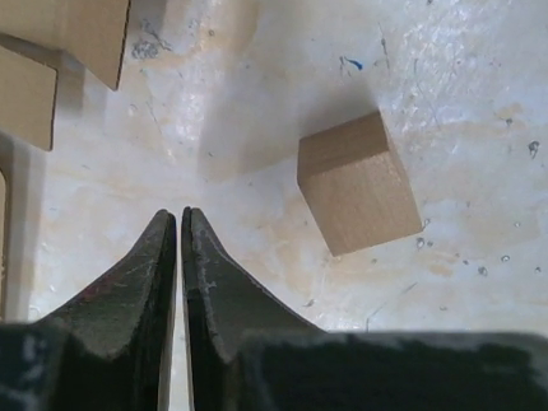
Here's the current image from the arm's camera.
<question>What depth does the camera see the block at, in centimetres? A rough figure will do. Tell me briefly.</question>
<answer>The camera is 14cm from the block.</answer>
